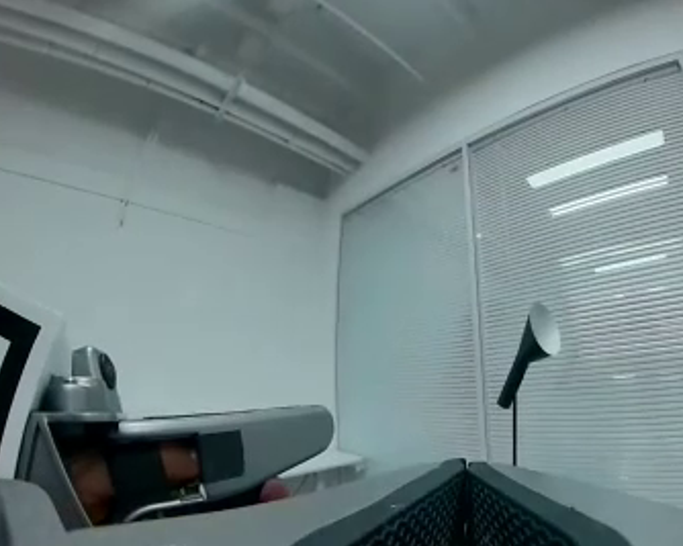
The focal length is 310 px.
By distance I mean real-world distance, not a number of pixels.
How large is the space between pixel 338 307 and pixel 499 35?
1937mm

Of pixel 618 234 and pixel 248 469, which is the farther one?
pixel 618 234

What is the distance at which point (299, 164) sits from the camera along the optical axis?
2486mm

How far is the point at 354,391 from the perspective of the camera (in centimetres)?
176.5

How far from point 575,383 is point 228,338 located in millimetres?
1764

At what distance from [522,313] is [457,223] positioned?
55.9 centimetres

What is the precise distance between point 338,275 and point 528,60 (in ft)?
5.548

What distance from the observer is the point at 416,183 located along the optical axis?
1705mm

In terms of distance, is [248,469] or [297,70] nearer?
[248,469]

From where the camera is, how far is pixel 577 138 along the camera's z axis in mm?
956

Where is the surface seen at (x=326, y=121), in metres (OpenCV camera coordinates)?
(-0.171, -1.190, 2.475)

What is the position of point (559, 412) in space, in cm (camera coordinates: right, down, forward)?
(70.7, 47.5, 79.5)

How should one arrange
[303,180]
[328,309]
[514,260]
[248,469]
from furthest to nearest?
[303,180] > [328,309] > [514,260] > [248,469]

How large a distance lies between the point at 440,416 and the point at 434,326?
0.414m

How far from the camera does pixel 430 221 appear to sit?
5.050 ft

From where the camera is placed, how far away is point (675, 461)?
42.9 cm

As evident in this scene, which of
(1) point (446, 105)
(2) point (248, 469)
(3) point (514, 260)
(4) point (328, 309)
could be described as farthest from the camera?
(4) point (328, 309)

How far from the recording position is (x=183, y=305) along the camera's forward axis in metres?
1.799

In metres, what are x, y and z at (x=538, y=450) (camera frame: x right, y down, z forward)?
(0.652, 0.635, 0.819)

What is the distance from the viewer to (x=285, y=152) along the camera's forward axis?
8.060 feet

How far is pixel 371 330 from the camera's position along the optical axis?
1742 mm

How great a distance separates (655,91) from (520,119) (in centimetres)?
59.6

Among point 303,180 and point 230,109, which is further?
point 303,180
